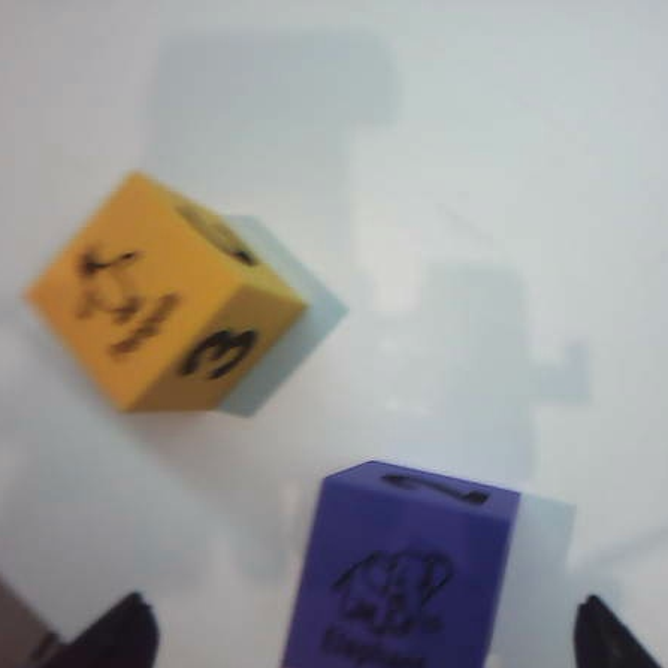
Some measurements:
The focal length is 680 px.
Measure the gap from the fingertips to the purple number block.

About 0.080 m.

